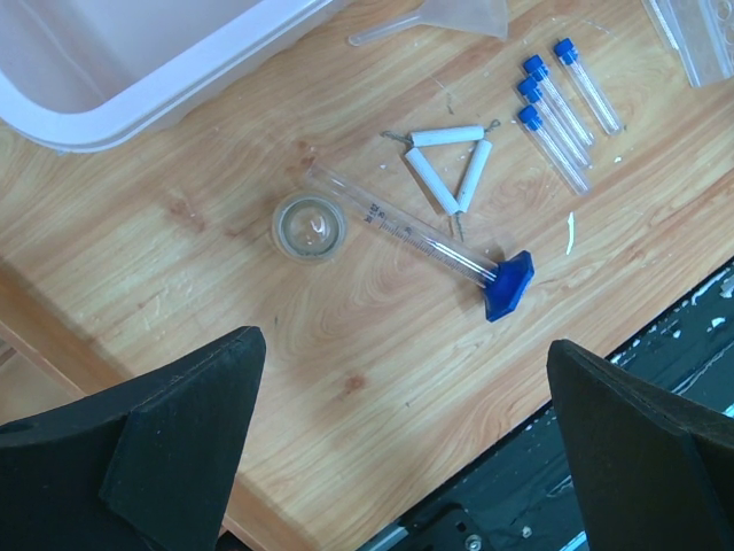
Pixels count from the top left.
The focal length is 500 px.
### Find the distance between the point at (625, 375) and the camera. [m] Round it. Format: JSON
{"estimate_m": 0.11}

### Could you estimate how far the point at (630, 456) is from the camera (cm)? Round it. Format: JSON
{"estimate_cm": 9}

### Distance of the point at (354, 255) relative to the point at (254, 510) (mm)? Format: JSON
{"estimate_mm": 195}

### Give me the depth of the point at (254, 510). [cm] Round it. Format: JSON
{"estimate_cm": 36}

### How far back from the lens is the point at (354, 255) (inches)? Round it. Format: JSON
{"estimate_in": 14}

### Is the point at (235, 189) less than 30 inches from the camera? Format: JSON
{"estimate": true}

